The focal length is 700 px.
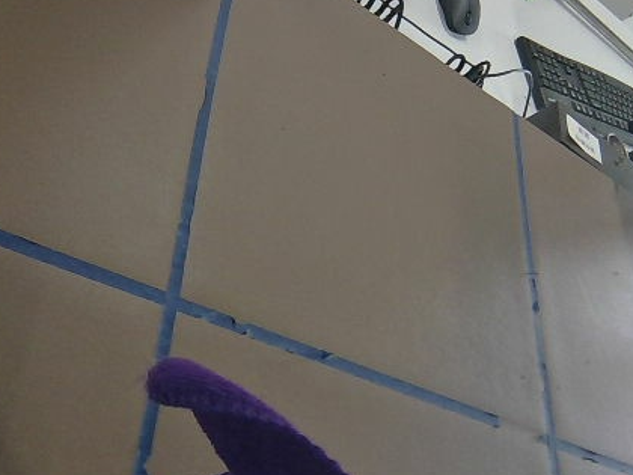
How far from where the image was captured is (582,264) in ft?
2.72

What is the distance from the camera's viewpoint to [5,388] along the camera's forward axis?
0.37 meters

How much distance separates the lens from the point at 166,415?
42.7 cm

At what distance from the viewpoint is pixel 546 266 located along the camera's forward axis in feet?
2.55

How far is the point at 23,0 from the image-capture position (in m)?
0.47

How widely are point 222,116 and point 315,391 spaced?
22.2cm

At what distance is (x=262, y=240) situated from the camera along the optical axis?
0.53 meters

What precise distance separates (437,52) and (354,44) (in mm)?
343

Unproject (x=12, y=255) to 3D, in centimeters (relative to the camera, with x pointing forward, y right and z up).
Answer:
(40.2, -17.6, -1.1)

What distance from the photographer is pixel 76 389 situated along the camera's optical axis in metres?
0.40

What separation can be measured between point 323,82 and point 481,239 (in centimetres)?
22.7

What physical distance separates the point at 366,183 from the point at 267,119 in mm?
112

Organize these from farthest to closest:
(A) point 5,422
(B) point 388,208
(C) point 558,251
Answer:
1. (C) point 558,251
2. (B) point 388,208
3. (A) point 5,422

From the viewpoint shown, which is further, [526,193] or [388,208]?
[526,193]

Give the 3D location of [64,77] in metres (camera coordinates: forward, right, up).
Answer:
(0.468, -0.172, 0.109)

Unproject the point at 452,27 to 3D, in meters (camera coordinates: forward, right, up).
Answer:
(1.062, 0.207, 0.318)

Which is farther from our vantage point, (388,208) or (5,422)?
(388,208)

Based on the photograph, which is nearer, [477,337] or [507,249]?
[477,337]

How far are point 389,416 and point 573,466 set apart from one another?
0.23 metres

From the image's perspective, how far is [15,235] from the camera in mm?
408

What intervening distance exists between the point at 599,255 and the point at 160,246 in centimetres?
59.7

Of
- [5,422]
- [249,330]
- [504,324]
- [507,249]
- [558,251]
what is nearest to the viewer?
[5,422]

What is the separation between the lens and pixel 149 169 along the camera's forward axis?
19.14 inches
